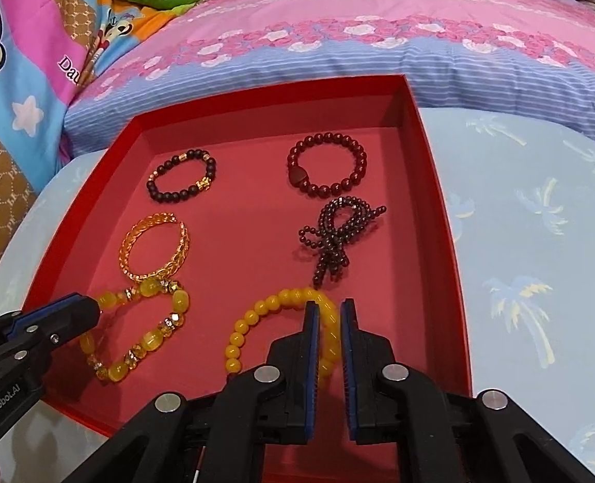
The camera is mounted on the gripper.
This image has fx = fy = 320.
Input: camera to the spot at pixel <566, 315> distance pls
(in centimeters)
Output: Approximately 12.4 cm.
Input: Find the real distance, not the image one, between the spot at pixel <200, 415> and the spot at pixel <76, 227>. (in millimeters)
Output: Approximately 197 mm.
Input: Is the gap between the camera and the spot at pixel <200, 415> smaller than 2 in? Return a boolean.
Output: False
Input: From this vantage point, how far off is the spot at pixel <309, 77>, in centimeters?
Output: Approximately 28.8 cm.
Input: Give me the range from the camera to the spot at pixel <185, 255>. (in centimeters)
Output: Approximately 20.5 cm.
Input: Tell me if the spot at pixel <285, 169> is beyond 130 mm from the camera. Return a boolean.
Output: True
